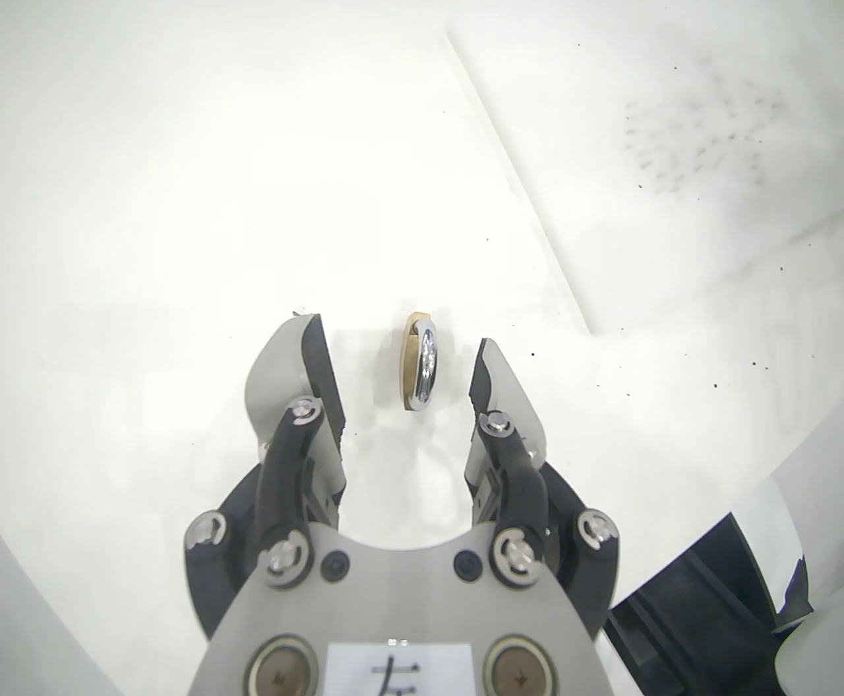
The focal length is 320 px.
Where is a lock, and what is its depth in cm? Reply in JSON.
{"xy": [419, 370], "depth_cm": 14.1}
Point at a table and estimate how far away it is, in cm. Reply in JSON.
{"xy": [198, 198], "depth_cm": 16.6}
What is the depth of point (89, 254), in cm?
16.2
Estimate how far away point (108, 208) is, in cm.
16.3
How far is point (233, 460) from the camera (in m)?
0.171
